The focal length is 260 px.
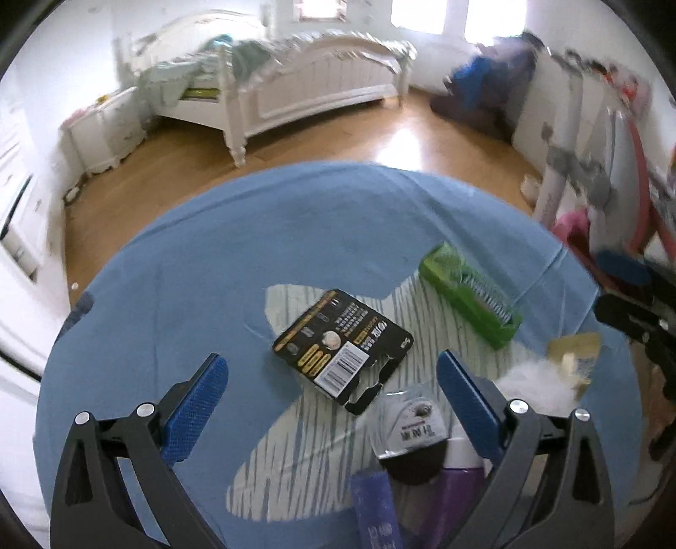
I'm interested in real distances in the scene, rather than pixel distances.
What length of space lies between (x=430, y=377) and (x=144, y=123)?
2.854 metres

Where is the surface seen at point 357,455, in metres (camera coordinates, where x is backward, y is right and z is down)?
(-0.109, 0.013, 0.087)

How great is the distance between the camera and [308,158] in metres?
1.316

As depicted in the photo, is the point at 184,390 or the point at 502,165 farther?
the point at 502,165

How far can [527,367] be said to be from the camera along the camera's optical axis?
0.133 m

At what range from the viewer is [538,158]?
153.3cm

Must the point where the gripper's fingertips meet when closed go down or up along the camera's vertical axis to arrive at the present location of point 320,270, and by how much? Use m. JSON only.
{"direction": "up", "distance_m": 0.042}

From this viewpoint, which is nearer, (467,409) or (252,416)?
(467,409)

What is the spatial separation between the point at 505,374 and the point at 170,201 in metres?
1.448

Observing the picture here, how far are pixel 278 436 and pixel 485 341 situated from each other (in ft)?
0.448

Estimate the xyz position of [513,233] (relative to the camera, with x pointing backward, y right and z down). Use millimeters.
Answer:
(-200, 172, -45)

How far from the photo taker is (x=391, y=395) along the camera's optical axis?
123mm

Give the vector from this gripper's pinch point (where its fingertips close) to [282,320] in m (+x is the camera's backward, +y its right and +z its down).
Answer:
(-0.019, -0.029, -0.012)

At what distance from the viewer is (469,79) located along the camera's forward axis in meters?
1.569

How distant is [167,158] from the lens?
141.3 centimetres

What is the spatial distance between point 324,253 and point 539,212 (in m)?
0.777

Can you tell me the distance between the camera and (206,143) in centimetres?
149.3

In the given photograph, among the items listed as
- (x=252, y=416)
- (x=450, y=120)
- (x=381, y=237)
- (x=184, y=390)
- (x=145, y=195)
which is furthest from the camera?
(x=450, y=120)

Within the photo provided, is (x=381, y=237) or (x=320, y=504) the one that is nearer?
(x=320, y=504)

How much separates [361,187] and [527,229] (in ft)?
0.577

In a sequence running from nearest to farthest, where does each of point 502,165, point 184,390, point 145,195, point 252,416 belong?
point 184,390 → point 252,416 → point 145,195 → point 502,165

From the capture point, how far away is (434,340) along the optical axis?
0.146m

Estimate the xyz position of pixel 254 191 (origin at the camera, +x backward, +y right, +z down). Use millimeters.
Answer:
(-209, -67, -78)

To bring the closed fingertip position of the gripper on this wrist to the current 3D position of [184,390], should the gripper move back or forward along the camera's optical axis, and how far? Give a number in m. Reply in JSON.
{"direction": "back", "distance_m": 0.057}

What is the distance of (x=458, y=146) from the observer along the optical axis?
1.599 meters

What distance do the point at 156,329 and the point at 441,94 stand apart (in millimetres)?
2926

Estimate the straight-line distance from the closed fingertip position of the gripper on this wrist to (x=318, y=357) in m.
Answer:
0.008
